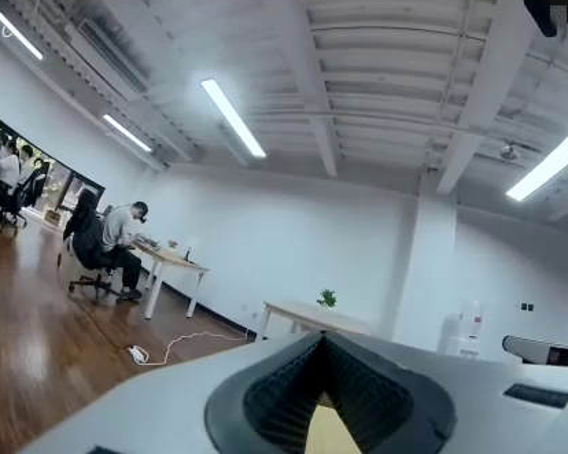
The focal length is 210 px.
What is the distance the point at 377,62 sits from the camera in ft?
4.672

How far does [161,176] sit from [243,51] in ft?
12.877

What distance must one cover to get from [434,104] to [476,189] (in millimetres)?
1583

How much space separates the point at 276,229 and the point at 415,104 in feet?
8.110

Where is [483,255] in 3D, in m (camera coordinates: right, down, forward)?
(2.601, 0.406, 1.962)

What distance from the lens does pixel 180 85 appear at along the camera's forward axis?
226.4 cm

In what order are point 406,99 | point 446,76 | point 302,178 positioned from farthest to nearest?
point 302,178
point 406,99
point 446,76

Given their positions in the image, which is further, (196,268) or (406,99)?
(196,268)

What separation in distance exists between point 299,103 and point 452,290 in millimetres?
3051

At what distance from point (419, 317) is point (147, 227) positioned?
17.490 feet

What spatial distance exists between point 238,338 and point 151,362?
54.28 inches

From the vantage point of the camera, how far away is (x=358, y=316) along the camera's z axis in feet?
7.992

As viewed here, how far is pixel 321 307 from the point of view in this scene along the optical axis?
8.343 feet

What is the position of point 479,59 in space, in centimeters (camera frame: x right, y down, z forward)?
(146.5, -136.2, 90.6)

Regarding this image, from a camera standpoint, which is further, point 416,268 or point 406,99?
point 416,268

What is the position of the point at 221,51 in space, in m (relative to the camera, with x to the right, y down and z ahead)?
(-0.772, -1.913, 1.905)

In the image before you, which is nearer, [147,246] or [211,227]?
[147,246]

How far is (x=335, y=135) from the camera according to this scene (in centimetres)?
251.2

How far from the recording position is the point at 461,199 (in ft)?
7.276

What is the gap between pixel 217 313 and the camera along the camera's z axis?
320.7cm

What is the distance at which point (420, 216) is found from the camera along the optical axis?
2.291 metres

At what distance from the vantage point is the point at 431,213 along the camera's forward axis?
2240 mm

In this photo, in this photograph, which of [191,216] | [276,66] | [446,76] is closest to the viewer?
[446,76]
